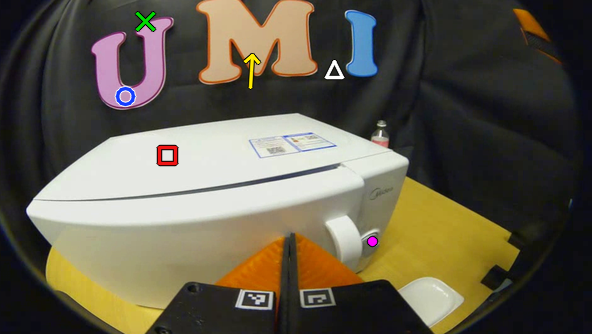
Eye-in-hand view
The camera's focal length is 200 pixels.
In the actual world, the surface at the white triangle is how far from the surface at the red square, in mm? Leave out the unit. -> 552
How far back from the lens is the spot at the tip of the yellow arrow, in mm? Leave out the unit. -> 457
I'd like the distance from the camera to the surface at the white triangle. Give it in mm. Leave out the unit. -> 542
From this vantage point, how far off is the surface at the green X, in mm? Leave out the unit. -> 300
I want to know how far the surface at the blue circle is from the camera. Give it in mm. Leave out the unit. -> 388
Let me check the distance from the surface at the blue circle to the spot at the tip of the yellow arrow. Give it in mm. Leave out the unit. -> 400
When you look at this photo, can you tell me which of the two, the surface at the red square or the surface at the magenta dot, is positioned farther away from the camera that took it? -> surface at the magenta dot
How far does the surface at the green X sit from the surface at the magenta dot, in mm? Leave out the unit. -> 772
